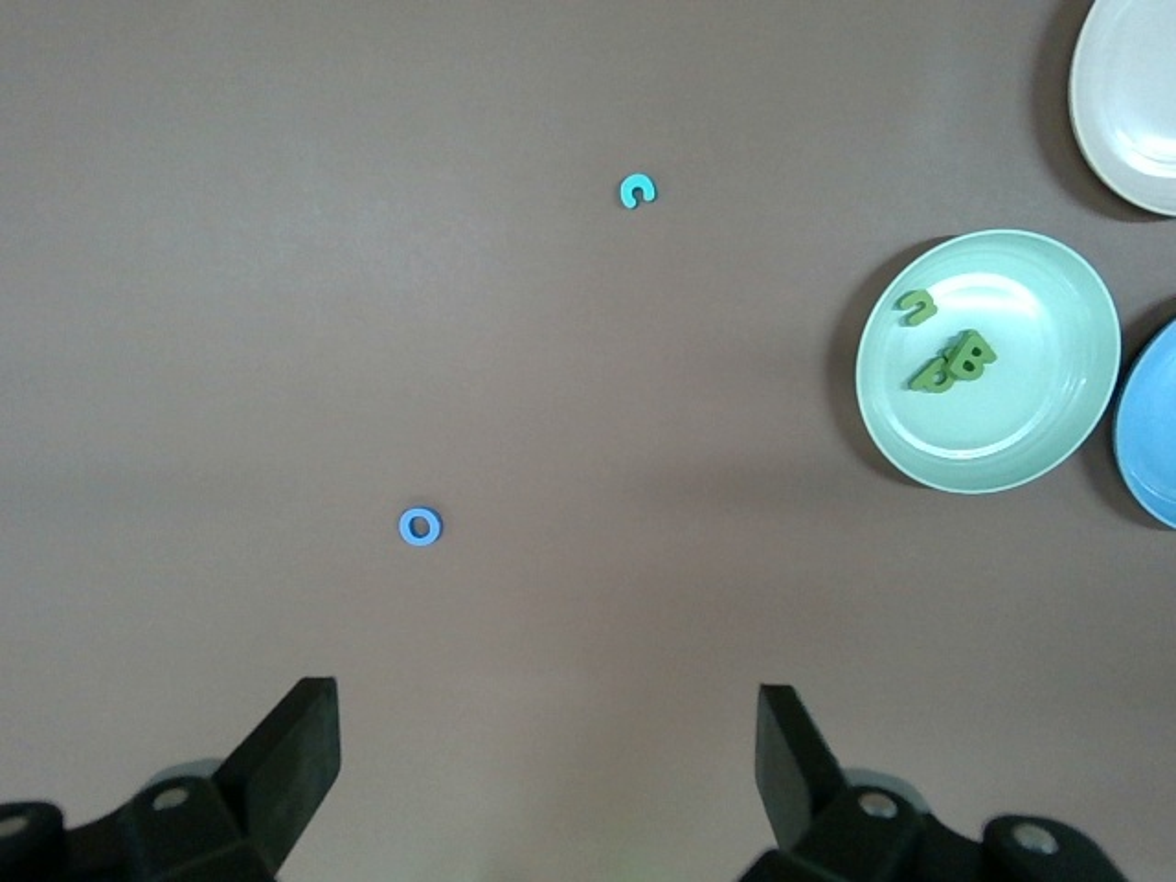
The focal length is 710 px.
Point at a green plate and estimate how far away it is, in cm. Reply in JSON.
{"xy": [1006, 418], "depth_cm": 55.9}
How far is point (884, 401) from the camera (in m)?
0.553
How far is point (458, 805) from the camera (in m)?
0.645
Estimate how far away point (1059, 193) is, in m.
0.528
